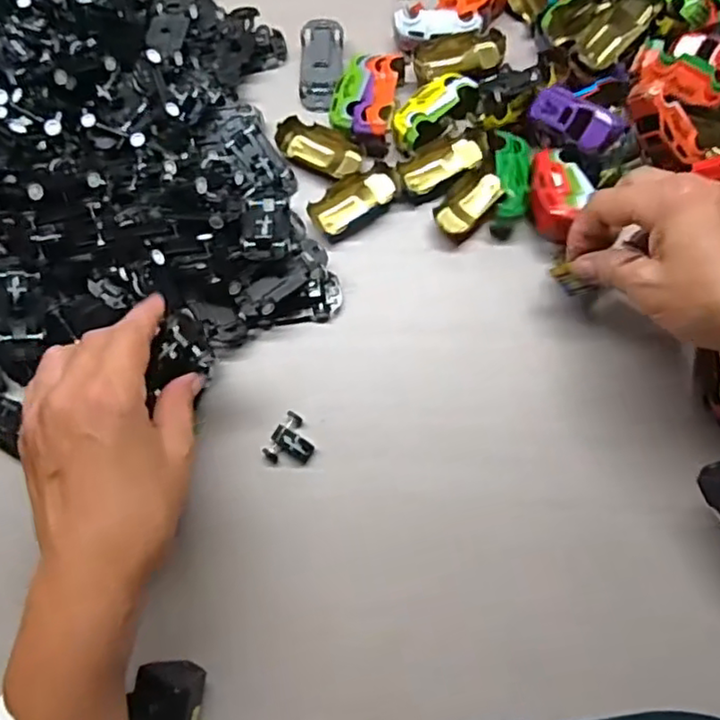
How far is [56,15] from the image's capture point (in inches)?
18.06

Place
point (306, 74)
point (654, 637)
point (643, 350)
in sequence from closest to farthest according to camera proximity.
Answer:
point (654, 637) < point (643, 350) < point (306, 74)

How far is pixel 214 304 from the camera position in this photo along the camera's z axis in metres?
0.413

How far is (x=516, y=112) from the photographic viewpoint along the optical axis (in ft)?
1.385

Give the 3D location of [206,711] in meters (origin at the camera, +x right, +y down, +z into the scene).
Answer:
(-0.086, 0.197, 0.351)

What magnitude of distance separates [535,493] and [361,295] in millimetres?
172

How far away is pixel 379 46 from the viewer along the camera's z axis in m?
0.468

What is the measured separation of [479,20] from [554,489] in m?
0.328

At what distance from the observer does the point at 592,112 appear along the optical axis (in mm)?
389

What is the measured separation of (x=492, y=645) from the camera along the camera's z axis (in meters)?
0.383

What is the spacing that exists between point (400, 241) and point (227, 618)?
0.264m

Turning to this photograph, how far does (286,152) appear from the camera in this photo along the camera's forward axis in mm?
442

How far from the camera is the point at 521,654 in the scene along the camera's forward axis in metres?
0.379

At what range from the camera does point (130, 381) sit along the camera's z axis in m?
0.296

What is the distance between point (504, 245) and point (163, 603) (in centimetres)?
31.1

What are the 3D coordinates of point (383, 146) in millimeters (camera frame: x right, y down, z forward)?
(16, -147, 435)

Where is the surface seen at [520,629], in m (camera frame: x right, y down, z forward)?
(0.098, 0.165, 0.384)

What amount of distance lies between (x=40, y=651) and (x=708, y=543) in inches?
14.16

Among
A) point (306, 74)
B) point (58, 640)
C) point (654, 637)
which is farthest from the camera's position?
point (306, 74)

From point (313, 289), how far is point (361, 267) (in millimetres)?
38

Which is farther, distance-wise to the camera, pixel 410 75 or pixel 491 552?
pixel 410 75

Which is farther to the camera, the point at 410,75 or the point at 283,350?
the point at 410,75

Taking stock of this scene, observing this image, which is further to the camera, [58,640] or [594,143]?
[594,143]
